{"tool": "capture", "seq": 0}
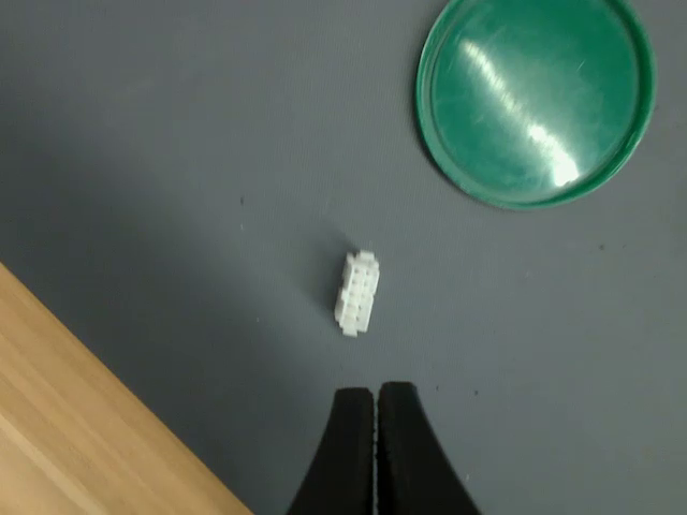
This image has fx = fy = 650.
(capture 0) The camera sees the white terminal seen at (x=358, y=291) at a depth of 22.9cm.
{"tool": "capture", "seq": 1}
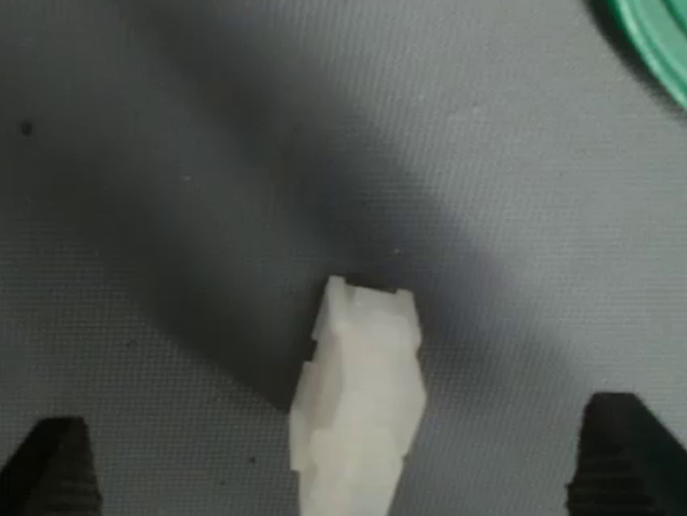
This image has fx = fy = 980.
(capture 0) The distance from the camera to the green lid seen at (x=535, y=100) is 23.7cm.
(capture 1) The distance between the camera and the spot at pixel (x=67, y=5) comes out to 11.3cm.
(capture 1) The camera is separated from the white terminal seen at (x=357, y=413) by 12.0cm.
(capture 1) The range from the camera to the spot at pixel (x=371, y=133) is 12.2cm.
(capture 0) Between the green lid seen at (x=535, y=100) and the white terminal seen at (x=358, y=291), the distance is 9.5cm.
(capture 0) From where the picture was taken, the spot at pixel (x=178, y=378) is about 25.0cm away.
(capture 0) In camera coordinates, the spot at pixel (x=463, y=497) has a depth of 13.1cm.
